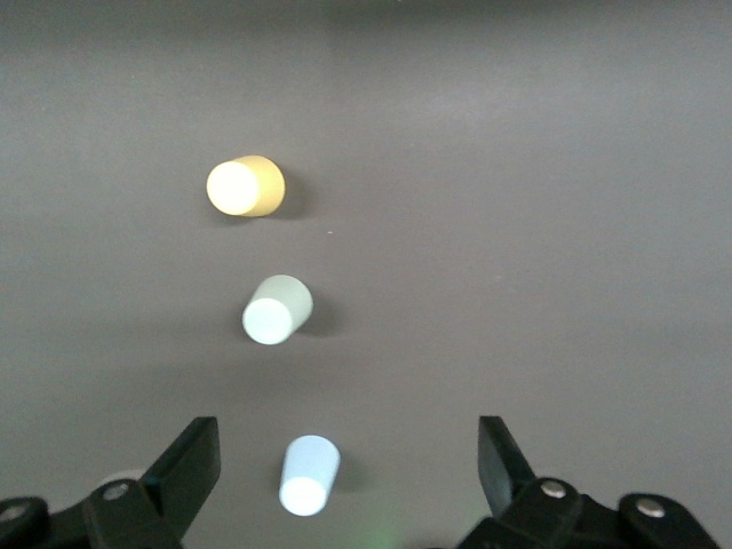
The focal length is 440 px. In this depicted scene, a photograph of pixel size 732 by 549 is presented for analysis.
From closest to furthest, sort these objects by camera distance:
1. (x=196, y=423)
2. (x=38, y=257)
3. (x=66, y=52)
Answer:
(x=196, y=423)
(x=66, y=52)
(x=38, y=257)

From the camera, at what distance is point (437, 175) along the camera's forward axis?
1.803 ft

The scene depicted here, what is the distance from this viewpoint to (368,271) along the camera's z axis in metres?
0.579

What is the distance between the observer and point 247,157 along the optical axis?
526mm

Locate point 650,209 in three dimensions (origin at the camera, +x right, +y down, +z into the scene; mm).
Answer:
(356, -84, 555)

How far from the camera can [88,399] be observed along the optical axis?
625 millimetres

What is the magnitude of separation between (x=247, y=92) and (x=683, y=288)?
61.1 cm

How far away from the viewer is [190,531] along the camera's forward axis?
2.210 feet

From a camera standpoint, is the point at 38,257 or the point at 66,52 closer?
the point at 66,52

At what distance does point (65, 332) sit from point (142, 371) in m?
0.115

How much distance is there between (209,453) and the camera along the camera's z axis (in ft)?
0.485

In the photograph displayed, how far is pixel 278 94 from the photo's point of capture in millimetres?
530

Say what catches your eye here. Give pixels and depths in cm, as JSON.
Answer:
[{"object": "blue tumbler", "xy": [308, 476], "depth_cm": 55.8}, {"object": "green tumbler", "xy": [277, 311], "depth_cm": 50.0}, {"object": "yellow tumbler", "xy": [244, 187], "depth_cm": 47.2}]

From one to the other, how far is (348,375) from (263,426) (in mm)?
146

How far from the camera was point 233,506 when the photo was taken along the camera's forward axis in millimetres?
663

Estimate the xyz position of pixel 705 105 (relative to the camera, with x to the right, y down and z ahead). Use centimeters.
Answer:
(40.3, -20.5, 52.6)

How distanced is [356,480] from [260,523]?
0.545 ft

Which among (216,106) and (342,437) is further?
(342,437)
